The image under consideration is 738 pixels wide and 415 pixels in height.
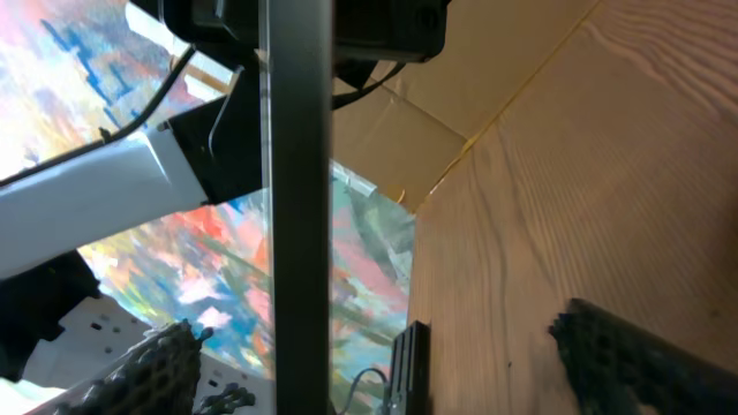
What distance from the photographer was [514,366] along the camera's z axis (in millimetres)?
348

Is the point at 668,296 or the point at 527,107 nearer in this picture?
the point at 668,296

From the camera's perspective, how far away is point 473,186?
641mm

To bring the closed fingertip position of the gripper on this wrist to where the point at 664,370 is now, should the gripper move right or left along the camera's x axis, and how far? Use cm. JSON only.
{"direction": "right", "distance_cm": 4.8}

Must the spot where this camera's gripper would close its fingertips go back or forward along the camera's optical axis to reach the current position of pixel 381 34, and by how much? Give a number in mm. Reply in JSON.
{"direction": "forward", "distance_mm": 21}

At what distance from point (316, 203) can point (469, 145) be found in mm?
742

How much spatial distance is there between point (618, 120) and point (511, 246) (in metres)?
0.177

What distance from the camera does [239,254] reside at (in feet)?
3.419

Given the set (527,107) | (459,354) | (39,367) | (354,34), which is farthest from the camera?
(527,107)

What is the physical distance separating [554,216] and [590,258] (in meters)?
0.085

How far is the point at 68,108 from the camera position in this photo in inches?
35.28

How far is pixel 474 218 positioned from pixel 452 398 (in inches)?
10.47

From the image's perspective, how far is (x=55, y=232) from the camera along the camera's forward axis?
0.234m

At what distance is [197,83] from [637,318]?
0.822 metres

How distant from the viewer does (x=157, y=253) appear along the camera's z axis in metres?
1.094

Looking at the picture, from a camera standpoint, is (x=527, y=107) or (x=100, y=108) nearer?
(x=527, y=107)

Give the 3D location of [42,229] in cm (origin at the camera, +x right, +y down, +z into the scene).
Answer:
(-20.3, 1.5, 23.2)

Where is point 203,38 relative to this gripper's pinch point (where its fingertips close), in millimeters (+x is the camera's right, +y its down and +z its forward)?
(-58, -95, 39)

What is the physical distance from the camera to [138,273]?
116.0 centimetres

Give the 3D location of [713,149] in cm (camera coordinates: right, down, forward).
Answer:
(26.4, -4.3, 28.2)

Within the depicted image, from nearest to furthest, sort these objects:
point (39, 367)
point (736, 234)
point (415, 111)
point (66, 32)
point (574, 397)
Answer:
point (574, 397)
point (736, 234)
point (39, 367)
point (415, 111)
point (66, 32)

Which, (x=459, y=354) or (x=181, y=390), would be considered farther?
(x=459, y=354)

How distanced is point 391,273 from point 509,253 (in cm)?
56.1

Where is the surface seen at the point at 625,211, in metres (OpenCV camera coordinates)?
(0.228, 0.005, 0.325)

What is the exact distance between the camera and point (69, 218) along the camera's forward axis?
0.755 ft

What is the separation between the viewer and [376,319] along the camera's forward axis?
3.594 ft

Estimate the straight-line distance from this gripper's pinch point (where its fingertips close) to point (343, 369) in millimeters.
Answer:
1280
